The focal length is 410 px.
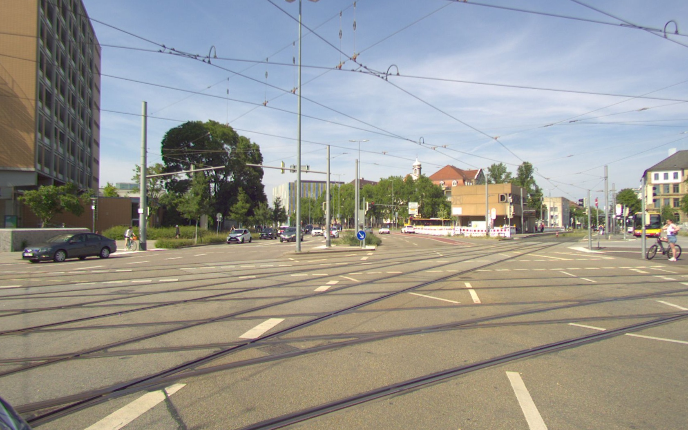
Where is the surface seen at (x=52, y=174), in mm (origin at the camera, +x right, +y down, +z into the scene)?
(-37361, -5024, 50949)

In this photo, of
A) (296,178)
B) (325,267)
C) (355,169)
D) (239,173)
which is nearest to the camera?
(325,267)

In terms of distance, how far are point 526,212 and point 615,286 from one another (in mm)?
57922

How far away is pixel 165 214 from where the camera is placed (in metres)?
70.2

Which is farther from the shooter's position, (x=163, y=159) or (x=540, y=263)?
(x=163, y=159)

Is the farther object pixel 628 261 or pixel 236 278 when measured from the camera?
pixel 628 261

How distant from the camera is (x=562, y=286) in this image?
995 centimetres

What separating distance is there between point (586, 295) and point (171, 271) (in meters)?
11.7

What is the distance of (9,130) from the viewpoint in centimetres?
4329

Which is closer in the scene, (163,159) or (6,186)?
(6,186)

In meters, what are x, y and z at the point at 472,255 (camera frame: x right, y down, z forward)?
(6.38, 1.92, 20.43)

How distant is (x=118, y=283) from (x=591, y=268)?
48.2 ft

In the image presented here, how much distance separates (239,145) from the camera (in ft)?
230

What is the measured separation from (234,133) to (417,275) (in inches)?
2821

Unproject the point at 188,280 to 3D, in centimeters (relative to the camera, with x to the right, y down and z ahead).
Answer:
(-425, 174, 1101)

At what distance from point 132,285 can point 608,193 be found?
44.1 metres

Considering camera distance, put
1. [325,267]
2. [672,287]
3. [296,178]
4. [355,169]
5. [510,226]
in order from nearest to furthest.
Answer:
[672,287]
[325,267]
[296,178]
[355,169]
[510,226]

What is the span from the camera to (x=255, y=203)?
242ft

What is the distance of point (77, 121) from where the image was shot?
63790mm

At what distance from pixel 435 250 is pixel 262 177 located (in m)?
51.8

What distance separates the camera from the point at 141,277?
11976 mm

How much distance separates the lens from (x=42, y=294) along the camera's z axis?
8.80 meters

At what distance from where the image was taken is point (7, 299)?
8159mm
